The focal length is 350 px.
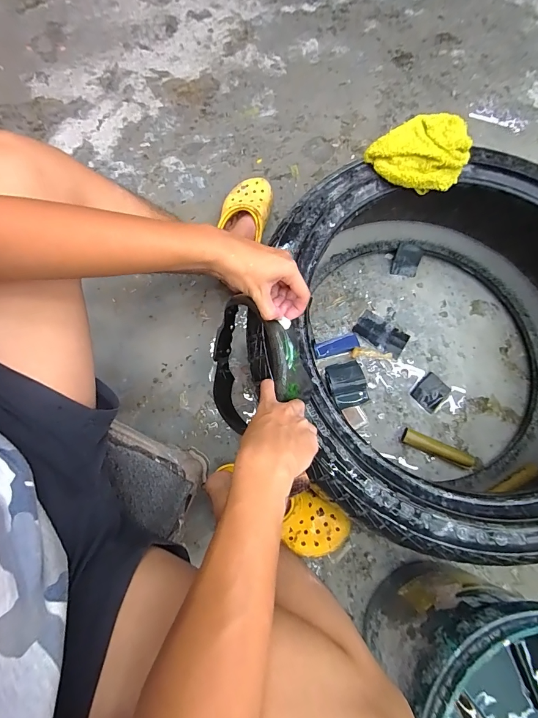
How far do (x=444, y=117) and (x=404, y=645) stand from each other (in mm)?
755

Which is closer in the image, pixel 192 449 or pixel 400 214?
pixel 192 449

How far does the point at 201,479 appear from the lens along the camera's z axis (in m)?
0.653

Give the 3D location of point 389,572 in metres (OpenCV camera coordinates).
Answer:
(0.224, 0.399, 0.646)

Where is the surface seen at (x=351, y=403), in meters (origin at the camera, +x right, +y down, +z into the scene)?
(0.171, 0.092, 0.718)

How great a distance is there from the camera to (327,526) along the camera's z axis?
619 mm

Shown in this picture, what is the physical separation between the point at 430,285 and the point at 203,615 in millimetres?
794

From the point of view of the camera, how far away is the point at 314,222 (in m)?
0.551

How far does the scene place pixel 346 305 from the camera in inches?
31.18

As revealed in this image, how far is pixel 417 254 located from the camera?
0.801 m

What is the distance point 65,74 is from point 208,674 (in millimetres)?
1339

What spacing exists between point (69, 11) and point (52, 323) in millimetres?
1214

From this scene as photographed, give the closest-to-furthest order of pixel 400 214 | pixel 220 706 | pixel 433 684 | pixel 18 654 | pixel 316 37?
pixel 220 706 → pixel 18 654 → pixel 433 684 → pixel 400 214 → pixel 316 37

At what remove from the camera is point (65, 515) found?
337mm

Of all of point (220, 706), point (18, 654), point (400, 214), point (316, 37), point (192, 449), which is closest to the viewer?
point (220, 706)

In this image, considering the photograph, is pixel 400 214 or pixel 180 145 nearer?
pixel 400 214

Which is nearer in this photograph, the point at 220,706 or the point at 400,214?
the point at 220,706

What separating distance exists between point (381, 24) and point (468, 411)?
116.2 cm

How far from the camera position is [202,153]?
0.893 meters

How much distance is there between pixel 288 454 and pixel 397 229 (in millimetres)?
679

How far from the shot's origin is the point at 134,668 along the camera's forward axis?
0.916ft

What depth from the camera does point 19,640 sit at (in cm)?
26.2

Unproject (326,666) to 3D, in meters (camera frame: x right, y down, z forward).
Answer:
(0.044, 0.236, 0.266)
